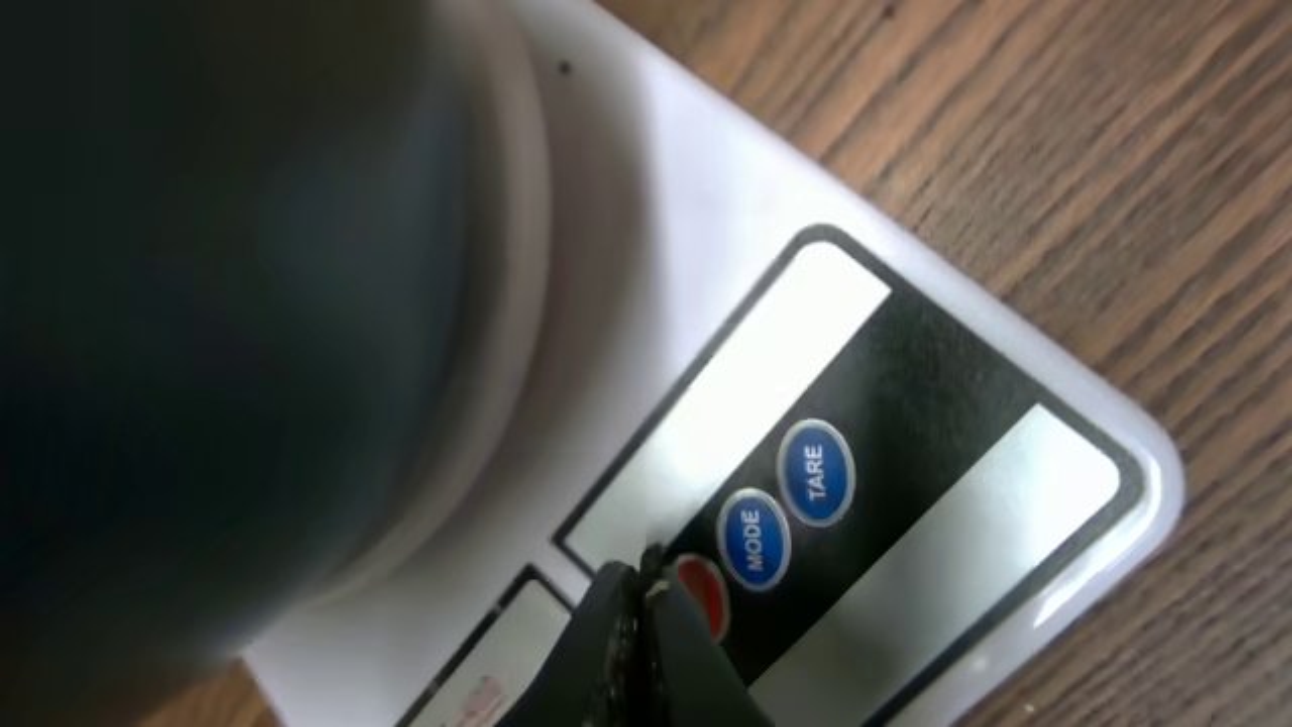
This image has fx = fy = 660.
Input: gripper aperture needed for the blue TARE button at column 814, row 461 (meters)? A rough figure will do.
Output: 0.01 metres
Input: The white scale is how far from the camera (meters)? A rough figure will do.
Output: 0.10 metres
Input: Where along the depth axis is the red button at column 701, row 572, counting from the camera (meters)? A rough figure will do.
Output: 0.10 metres
